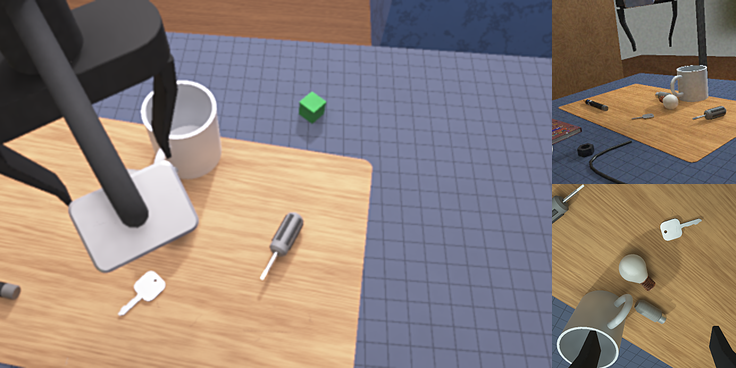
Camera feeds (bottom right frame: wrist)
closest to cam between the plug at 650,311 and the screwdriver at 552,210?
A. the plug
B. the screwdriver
B
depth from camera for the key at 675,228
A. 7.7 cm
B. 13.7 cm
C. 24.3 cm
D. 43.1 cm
C
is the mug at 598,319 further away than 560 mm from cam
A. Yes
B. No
B
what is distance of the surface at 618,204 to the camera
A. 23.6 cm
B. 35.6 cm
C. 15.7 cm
A
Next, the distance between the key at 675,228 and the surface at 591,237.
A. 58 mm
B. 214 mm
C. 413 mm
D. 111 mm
D
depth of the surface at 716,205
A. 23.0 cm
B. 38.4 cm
A
